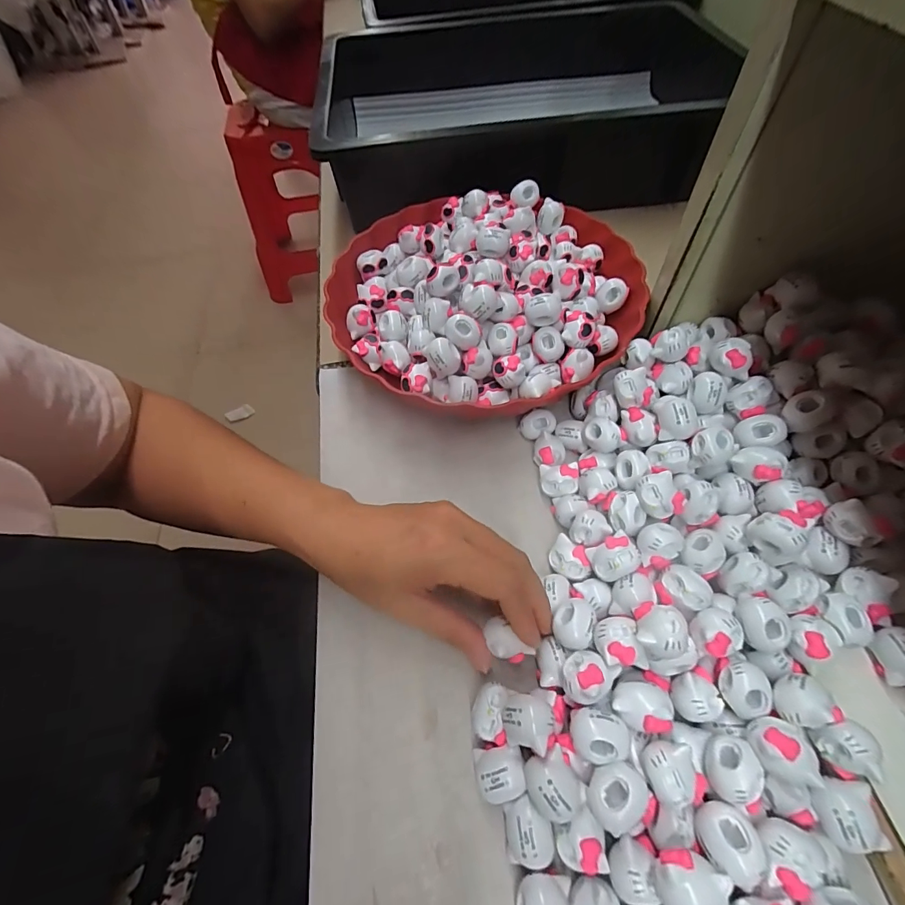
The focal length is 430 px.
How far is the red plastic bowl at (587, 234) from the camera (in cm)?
34.4
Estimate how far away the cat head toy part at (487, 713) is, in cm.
21.6
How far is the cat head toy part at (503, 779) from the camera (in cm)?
20.3
